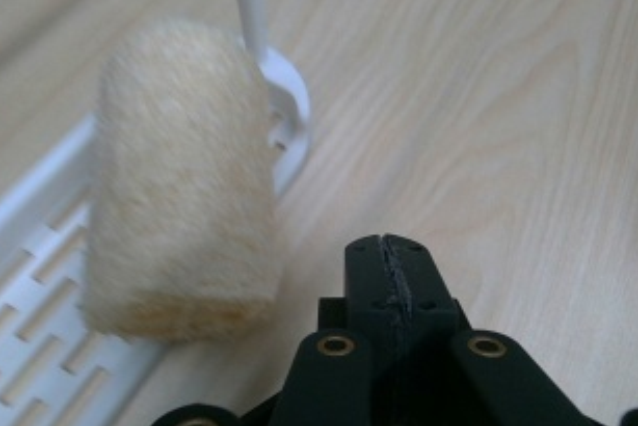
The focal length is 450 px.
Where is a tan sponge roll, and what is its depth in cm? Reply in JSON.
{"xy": [181, 262], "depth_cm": 10.2}
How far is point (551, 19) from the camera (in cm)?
20.9
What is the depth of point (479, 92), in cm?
18.9
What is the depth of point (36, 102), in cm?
17.0
